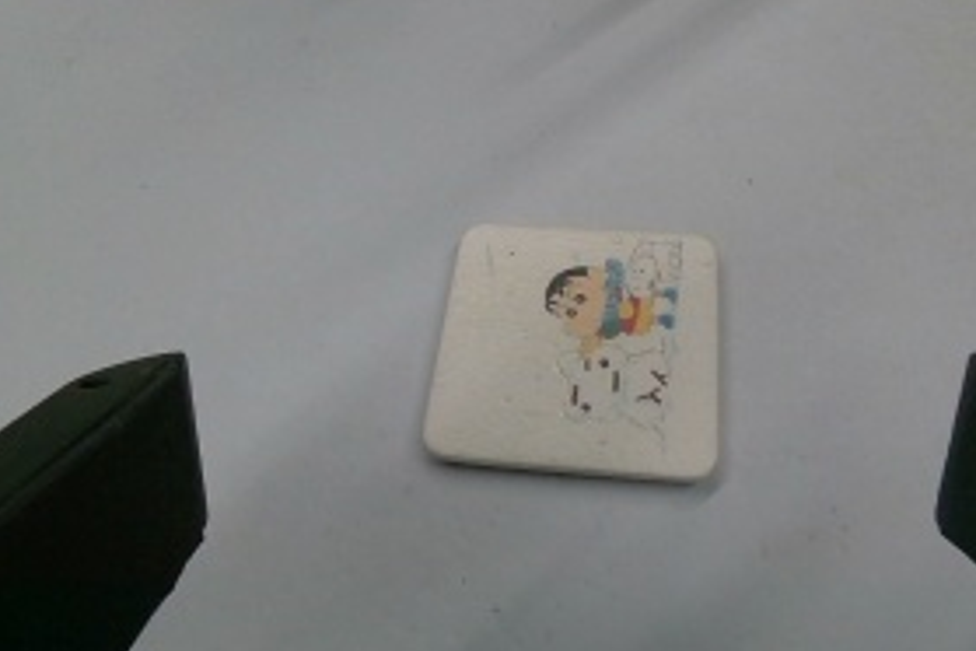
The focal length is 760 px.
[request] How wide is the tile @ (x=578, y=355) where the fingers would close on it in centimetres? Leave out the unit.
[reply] 6.1
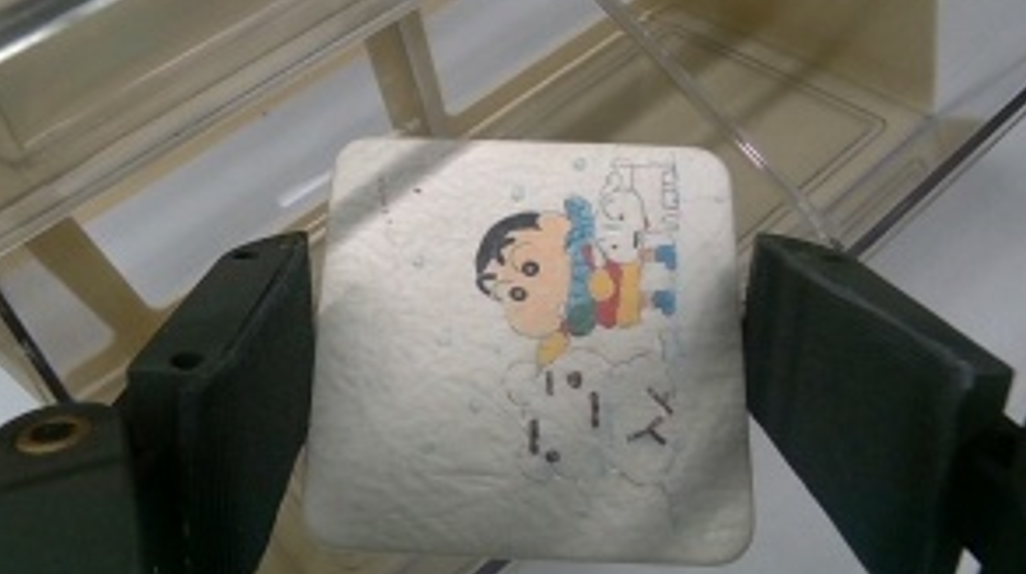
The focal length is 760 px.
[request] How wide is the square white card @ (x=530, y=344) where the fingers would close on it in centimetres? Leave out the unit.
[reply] 5.0
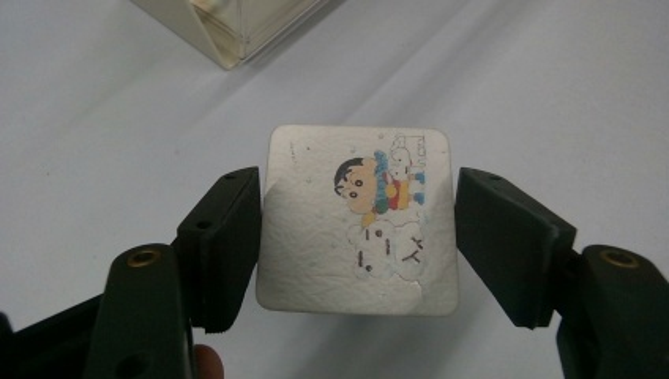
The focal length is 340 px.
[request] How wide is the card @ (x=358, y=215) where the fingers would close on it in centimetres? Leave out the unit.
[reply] 5.1
